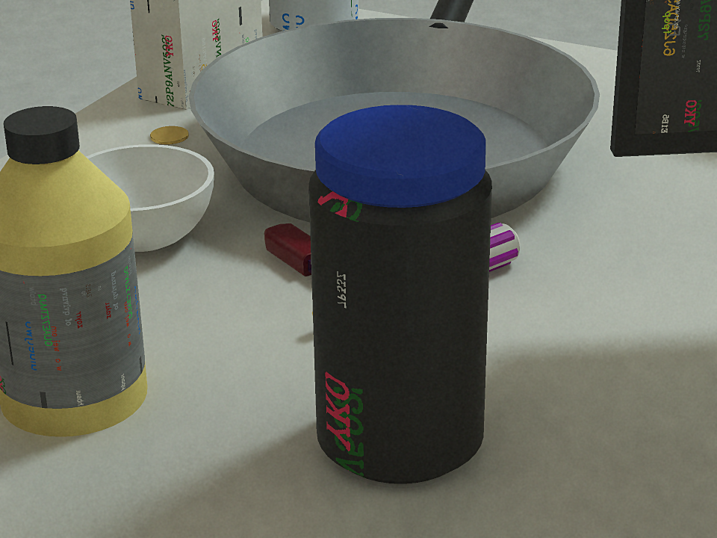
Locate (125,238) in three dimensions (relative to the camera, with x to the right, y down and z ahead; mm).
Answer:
(-99, -13, 650)

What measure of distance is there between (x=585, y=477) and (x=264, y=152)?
352 millimetres

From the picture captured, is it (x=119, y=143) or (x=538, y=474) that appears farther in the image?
(x=119, y=143)

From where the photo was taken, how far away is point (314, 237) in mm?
602

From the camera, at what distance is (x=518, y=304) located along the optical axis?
76.4 cm

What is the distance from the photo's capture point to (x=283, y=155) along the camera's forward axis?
913mm

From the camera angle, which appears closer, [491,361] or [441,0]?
[491,361]

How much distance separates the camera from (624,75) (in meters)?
0.695

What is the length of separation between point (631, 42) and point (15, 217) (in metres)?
0.283

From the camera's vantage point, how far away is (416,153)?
579mm

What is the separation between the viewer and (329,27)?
3.249 ft

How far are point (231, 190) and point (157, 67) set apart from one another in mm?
142

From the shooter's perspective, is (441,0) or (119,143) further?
(441,0)

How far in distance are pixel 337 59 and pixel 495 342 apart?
320mm

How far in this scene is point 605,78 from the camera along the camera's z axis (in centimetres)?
102.2

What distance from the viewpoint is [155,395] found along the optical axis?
69.7 cm

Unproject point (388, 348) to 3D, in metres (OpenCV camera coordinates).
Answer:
(0.012, 0.031, 0.598)
